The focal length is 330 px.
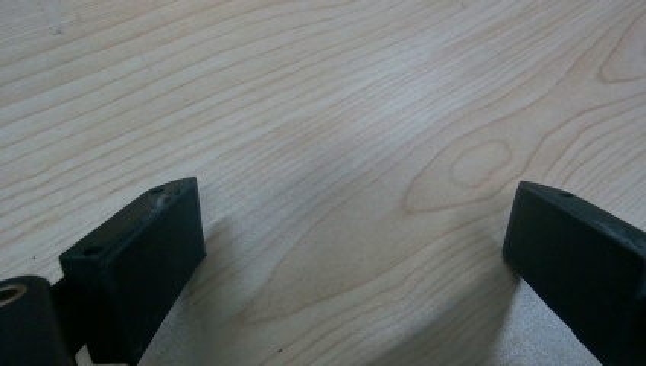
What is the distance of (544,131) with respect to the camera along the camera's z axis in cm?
11.6

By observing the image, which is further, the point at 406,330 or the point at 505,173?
the point at 505,173

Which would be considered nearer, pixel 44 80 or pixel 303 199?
pixel 303 199

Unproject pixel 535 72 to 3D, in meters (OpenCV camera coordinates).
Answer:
(0.083, -0.043, 0.128)

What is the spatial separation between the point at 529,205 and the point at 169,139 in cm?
11.1

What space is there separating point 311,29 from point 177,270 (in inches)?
4.27

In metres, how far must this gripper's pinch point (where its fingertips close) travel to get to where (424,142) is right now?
0.033

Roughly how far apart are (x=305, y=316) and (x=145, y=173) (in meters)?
0.070

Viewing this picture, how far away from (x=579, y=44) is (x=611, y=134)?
1.74 inches

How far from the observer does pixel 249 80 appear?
12.6 centimetres

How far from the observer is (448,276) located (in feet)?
0.310

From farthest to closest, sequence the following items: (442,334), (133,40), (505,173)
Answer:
1. (133,40)
2. (505,173)
3. (442,334)

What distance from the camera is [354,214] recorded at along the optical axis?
0.103m

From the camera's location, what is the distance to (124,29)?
0.138 meters

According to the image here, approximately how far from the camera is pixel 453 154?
0.367ft

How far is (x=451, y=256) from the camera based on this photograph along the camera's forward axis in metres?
0.097

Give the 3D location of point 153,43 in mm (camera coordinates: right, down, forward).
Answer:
(-70, -57, 135)

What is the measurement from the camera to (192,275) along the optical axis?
9.6cm

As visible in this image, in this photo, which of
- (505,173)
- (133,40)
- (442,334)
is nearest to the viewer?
(442,334)

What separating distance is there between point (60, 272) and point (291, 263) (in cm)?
6.7

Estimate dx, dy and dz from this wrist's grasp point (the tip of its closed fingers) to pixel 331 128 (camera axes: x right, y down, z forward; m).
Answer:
(-0.007, -0.027, 0.003)

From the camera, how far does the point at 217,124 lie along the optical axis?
0.117 m

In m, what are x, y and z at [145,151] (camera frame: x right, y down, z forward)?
(-0.061, -0.011, 0.113)

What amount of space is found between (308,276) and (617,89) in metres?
0.135

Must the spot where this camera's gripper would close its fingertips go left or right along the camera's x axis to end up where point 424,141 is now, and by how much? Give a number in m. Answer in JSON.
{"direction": "right", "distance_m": 0.025}

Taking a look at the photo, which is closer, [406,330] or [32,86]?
[406,330]

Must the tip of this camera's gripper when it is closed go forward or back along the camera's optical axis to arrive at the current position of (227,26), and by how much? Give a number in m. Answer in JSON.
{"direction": "forward", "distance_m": 0.025}
